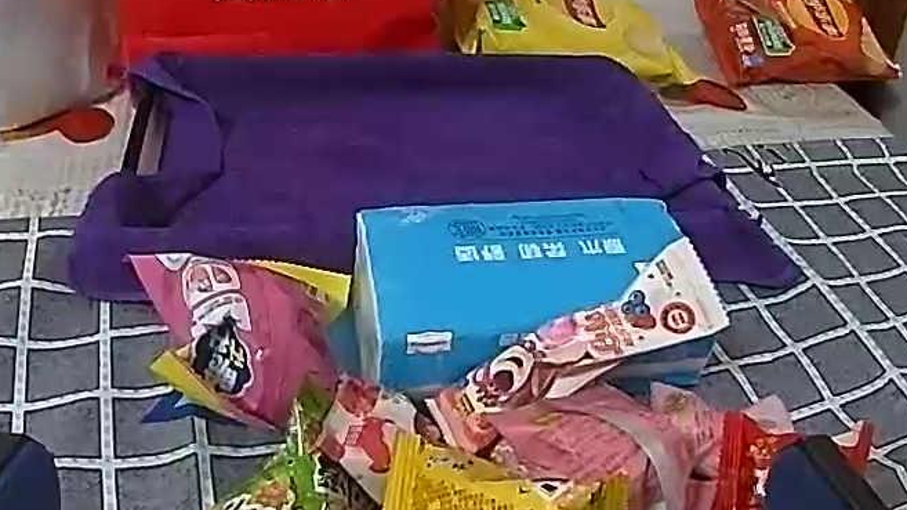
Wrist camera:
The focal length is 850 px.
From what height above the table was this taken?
It's 28.7 centimetres up.
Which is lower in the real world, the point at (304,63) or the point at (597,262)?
The point at (304,63) is lower.
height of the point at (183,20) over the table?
Its height is 5.6 centimetres.
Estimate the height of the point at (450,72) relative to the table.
Its height is 2.0 centimetres.
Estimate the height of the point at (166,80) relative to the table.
Its height is 3.3 centimetres.
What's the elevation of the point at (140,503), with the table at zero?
It's 0.0 centimetres up.
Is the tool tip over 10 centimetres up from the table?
Yes
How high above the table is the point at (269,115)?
Its height is 0.0 centimetres.
